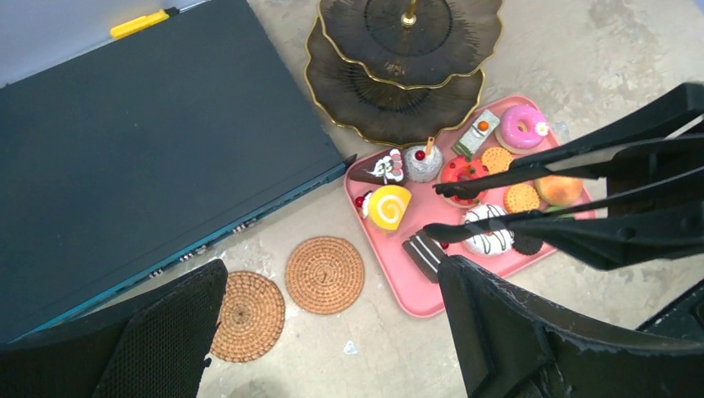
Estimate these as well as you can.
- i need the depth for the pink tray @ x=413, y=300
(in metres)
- about 0.456 m
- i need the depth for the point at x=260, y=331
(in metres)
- about 0.431 m
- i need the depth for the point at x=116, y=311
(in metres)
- about 0.089 m
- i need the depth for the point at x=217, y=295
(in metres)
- about 0.135 m
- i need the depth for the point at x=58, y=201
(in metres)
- about 0.410 m
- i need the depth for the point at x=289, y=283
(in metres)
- about 0.445 m
